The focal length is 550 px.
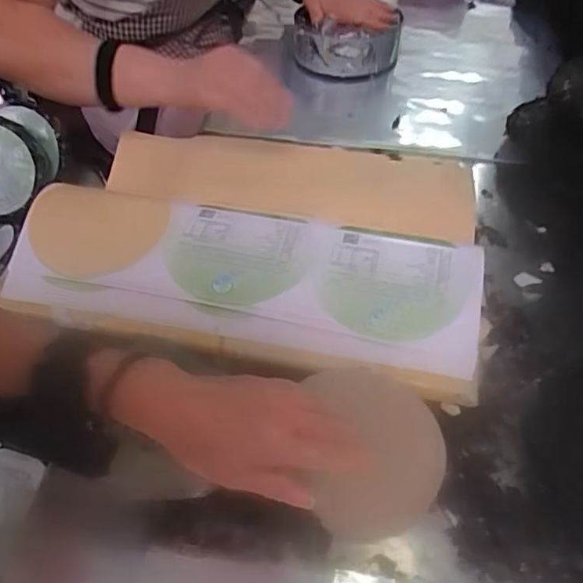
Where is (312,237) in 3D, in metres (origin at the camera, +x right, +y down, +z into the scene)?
(0.021, -0.054, 0.585)

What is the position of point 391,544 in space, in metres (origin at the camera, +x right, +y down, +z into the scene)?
(0.081, 0.206, 0.435)

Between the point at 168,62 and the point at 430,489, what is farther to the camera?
the point at 168,62

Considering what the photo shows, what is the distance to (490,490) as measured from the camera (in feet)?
1.557

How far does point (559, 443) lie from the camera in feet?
1.608

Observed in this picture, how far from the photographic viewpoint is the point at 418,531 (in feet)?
1.460

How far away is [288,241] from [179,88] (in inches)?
9.33

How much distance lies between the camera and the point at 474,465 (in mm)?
488

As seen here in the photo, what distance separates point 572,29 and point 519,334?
596 mm

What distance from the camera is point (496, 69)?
0.971m

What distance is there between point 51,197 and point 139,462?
1.148 feet

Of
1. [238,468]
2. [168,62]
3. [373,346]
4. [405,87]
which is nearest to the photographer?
[238,468]

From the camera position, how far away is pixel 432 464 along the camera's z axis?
1.595 feet

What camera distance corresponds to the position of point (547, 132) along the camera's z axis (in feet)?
2.475

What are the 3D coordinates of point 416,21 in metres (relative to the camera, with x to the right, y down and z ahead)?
(0.239, -0.515, 1.133)

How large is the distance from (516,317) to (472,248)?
3.80 inches

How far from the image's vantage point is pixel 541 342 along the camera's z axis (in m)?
0.583

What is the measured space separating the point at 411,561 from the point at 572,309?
32.6 cm

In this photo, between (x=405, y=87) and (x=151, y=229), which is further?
(x=405, y=87)

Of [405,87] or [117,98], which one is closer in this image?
[117,98]

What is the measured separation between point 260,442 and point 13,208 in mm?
792

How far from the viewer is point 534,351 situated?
1.886 ft

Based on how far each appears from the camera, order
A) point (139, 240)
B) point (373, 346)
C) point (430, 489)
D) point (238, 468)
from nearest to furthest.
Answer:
1. point (238, 468)
2. point (430, 489)
3. point (373, 346)
4. point (139, 240)
